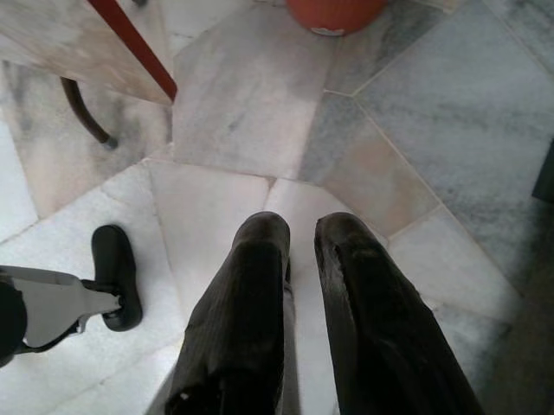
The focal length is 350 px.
Guess how far the spot at (x=363, y=169) is from the lens. Reply in plain English.
Answer: Roughly 63.7 centimeters from the viewpoint.
Taking the spot at (x=54, y=339) as the reference, how far behind it is the spot at (x=313, y=73) in depth? Reply in plain English.
Answer: About 23.4 centimeters further away.
Point to the pale tiled floor, then give the depth in cm.
Answer: (x=260, y=104), 64.6 centimeters
